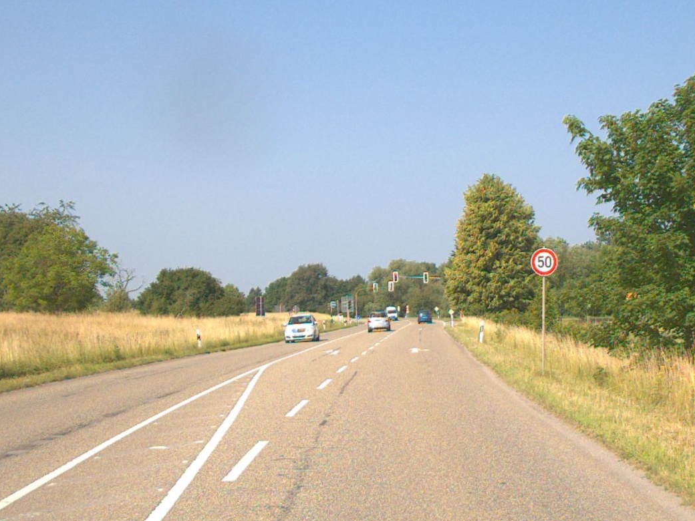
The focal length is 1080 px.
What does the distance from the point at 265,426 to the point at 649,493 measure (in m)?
6.55

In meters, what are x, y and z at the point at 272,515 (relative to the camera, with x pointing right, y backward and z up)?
(-0.57, -8.22, -1.86)

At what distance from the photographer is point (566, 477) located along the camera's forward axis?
10173 mm

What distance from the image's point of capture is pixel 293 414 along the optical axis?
53.1ft

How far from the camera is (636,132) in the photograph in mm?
22591

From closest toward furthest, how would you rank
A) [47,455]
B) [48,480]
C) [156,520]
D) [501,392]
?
[156,520], [48,480], [47,455], [501,392]

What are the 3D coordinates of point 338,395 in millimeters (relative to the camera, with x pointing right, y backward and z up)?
(-167, -19800, -2379)

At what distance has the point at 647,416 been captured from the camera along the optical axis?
15.7 metres

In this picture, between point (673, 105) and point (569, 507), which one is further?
point (673, 105)

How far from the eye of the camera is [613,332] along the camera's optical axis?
23633mm

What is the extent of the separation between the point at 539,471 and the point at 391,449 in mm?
2073

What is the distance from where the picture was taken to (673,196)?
22.2 meters

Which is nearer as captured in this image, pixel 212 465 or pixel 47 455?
pixel 212 465

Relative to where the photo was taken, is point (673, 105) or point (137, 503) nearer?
point (137, 503)

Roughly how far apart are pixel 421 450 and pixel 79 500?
4.31 meters

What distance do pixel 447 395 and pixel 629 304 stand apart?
4212 mm

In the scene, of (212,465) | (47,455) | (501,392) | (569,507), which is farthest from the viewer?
(501,392)

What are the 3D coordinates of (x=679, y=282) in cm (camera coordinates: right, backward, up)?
(691, -2215, -44)

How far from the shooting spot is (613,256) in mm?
22668

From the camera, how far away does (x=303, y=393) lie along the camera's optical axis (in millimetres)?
20511

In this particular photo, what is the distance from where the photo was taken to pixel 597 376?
2388 cm

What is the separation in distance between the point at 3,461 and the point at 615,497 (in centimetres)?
634

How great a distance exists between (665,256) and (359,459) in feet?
42.1
